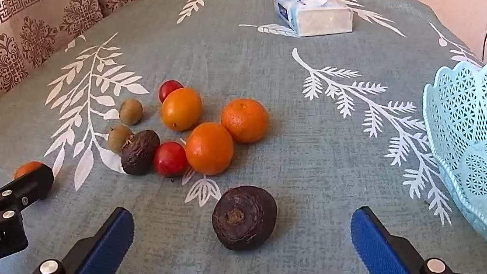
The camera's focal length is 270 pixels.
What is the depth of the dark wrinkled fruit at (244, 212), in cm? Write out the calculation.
Actual size ≈ 3.9 cm
Edge pixels: (244, 185), (244, 249)
Size in pixels = 249 − 185 = 64 px
Distance from the camera = focal length × actual size / size in pixels = 270 × 3.9 / 64 = 16.5 cm
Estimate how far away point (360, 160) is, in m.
0.197
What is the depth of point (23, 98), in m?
0.329
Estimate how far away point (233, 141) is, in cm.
20.7
